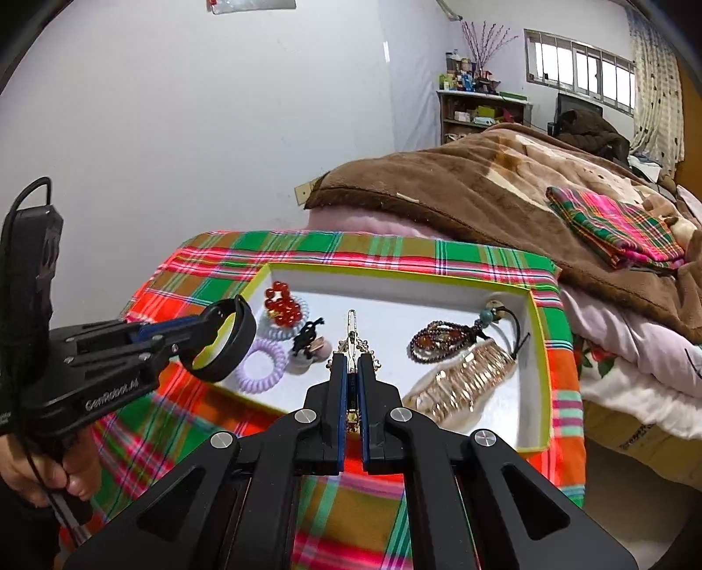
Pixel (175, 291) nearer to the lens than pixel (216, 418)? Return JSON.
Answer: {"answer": false}
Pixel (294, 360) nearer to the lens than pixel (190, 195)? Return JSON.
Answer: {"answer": true}
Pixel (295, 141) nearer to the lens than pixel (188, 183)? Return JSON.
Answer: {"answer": false}
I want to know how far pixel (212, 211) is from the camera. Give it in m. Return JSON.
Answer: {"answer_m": 0.882}
